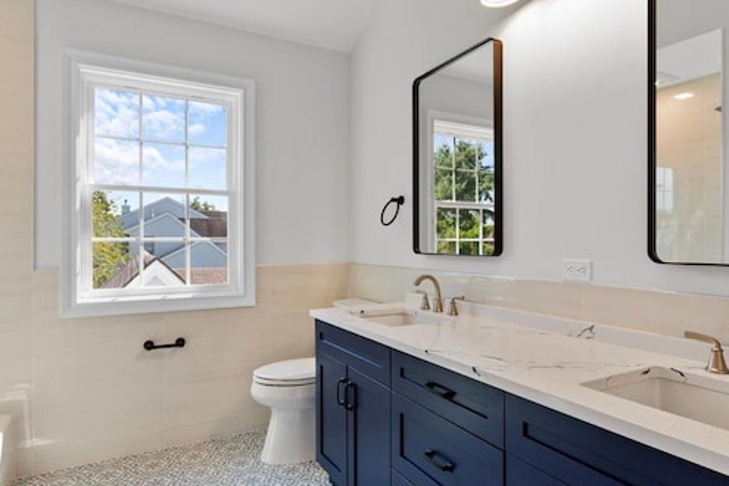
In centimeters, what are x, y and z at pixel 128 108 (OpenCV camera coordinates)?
(-141, -80, 277)

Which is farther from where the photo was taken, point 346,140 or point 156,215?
point 346,140

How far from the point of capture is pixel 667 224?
1448 mm

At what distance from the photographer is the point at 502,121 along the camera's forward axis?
6.82ft

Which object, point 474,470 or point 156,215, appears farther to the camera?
point 156,215

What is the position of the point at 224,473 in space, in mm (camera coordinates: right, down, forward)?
(-753, 1243, 2478)

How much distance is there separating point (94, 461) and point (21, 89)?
2054 mm

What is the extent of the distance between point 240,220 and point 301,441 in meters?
1.40

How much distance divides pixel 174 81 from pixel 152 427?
81.7 inches

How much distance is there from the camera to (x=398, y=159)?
2781 millimetres

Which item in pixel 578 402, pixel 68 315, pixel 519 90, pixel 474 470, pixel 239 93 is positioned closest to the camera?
pixel 578 402

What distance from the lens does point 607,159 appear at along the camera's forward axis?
1636mm

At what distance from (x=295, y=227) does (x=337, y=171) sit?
0.52m

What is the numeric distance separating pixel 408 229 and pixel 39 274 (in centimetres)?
202

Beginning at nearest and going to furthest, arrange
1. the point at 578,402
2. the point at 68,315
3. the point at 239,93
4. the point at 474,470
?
the point at 578,402 < the point at 474,470 < the point at 68,315 < the point at 239,93

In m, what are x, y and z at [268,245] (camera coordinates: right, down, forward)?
(-0.64, 0.02, 3.07)

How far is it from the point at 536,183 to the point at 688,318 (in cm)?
76

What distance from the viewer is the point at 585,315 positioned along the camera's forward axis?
1.69 metres

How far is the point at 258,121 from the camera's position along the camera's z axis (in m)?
3.04

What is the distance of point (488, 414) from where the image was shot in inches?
50.9

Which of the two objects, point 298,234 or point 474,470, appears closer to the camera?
point 474,470

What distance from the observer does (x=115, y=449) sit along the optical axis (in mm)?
2641

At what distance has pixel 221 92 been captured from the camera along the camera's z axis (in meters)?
2.96
